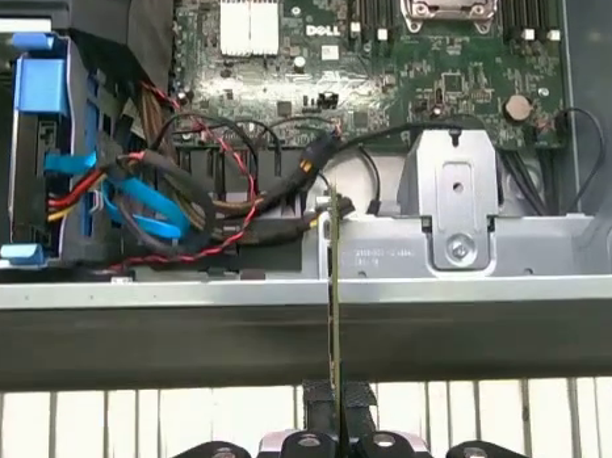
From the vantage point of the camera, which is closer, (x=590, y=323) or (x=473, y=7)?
(x=590, y=323)

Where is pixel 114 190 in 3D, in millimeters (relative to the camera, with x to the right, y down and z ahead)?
(-111, -22, 300)

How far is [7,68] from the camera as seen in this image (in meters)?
0.29

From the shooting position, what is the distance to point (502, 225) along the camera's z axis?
31.3 centimetres

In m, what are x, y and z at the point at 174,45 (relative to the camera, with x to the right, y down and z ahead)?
(-0.100, -0.140, 0.389)

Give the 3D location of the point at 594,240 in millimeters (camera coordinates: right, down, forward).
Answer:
(164, 7, 295)

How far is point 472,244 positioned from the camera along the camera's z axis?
1.020 ft

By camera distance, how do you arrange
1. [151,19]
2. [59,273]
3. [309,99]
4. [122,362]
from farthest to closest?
[309,99]
[151,19]
[59,273]
[122,362]

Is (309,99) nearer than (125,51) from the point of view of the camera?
No

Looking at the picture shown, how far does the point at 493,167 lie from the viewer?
31.5 cm

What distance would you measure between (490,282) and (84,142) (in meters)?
0.22

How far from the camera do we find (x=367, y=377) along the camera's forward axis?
0.24 m

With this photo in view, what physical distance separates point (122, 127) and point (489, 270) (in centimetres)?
24.3

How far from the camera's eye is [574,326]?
242 mm

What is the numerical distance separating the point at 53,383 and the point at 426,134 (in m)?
0.24

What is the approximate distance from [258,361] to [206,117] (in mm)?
218

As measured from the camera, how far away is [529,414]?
1.323 feet

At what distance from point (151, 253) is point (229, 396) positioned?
156 mm

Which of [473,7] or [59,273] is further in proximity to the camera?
[473,7]

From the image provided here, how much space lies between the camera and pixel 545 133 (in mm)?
405

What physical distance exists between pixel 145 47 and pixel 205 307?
0.555 feet

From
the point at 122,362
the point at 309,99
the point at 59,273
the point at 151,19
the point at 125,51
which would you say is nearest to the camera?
the point at 122,362

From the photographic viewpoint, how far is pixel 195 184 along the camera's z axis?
0.23 metres
